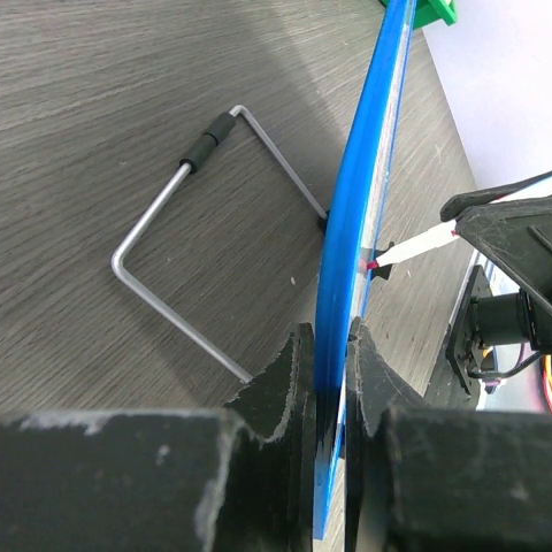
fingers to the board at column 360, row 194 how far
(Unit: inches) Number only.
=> 2.3
